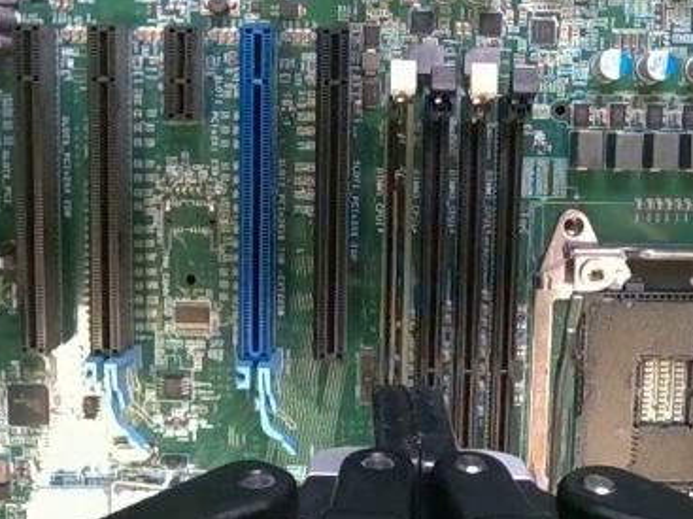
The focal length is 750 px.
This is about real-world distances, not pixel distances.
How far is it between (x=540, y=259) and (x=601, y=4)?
0.072 m

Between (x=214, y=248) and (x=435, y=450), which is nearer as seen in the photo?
(x=435, y=450)

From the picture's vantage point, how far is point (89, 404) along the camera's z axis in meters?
0.213

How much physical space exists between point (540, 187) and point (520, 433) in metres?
0.070

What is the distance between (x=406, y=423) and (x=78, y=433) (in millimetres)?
118

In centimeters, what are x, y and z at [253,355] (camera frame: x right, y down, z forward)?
(-2.5, 2.6, 20.4)

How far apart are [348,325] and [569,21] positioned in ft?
0.339

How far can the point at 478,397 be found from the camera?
212 mm

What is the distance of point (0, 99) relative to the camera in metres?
0.199

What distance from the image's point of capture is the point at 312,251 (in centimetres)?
20.8

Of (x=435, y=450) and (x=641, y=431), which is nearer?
(x=435, y=450)

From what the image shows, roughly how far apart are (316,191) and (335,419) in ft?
0.214

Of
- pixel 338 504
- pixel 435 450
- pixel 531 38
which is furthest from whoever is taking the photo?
pixel 531 38

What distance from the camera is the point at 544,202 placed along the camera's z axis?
0.206 m

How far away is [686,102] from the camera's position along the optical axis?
0.201 metres

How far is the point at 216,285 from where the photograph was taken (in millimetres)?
209

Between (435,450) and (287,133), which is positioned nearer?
(435,450)

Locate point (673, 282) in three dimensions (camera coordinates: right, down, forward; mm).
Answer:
(91, 6, 209)

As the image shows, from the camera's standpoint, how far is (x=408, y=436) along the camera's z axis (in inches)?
5.16

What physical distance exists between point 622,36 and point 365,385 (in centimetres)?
12.0

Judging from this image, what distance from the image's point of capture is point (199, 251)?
207 millimetres

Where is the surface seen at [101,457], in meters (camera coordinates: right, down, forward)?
(-0.070, 0.056, 0.216)

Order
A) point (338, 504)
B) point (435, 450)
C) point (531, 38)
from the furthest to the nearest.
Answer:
point (531, 38) > point (435, 450) > point (338, 504)
